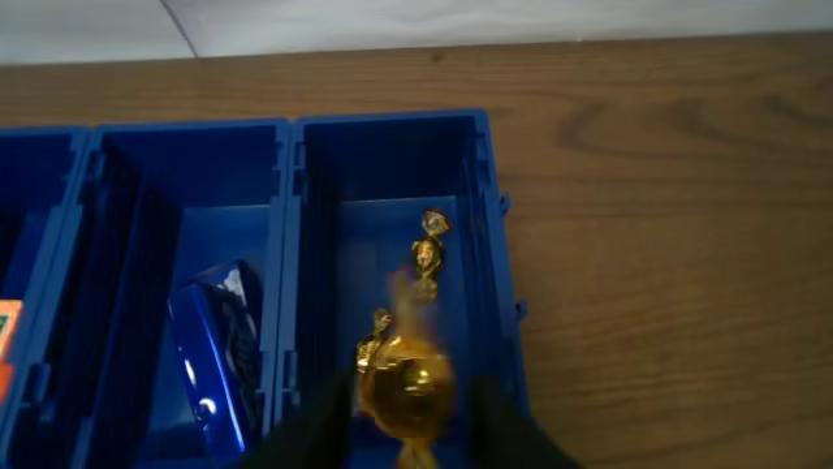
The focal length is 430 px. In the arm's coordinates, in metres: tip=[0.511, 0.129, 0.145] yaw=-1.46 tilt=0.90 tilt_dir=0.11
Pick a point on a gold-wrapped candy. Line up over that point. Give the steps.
Gold-wrapped candy: pixel (406, 378)
Where the gripper would land: (415, 369)
Offset right in the picture ≈ -0.002 m
Offset up in the picture ≈ -0.003 m
Picture right, in the arm's axes = (cos(yaw), sin(yaw)) = (cos(-1.46), sin(-1.46)) = (0.111, -0.994)
Picture up, in the arm's axes = (-sin(yaw), cos(yaw)) = (0.994, 0.111)
Move = offset right × picture right + offset up × picture up = -0.002 × (0.111, -0.994) + (-0.003) × (0.994, 0.111) = (-0.003, 0.002) m
Target = tip + move = (0.511, 0.129) + (-0.003, 0.002) = (0.508, 0.131) m
Length of the move = √((-0.003)² + 0.002²) = 0.004 m
Already lined up (within 0.02 m)? 0.004 < 0.02, so yes
